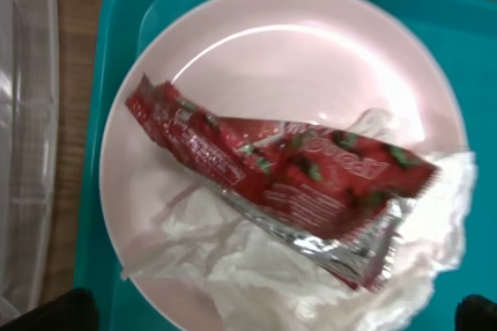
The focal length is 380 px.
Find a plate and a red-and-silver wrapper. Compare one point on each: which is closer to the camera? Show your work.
Plate: pixel (289, 52), depth ≈ 19.8 cm
Red-and-silver wrapper: pixel (321, 183), depth ≈ 14.5 cm
Compare the depths: 14.5 < 19.8
Closer: red-and-silver wrapper
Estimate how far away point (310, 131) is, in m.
0.159
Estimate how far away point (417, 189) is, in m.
0.140
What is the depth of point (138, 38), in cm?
18.8
